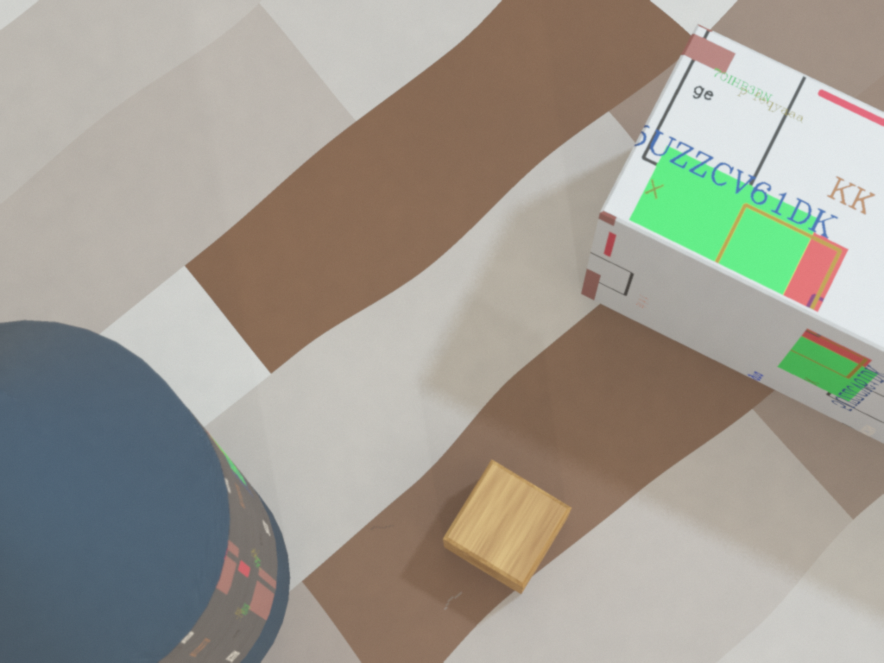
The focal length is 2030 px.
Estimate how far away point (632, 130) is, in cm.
61.9
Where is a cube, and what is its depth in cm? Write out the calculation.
Position in the image: (506, 527)
Edges: (480, 569), (532, 483)
Apparent span = sqrt((532 - 480)**2 + (569 - 483)**2) = 100 px
True span ~ 2.8 cm
Depth = focal length * true span / apparent span = 2030 * 2.8 / 100 = 56.8 cm
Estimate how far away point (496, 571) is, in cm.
56.8
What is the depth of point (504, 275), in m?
0.610
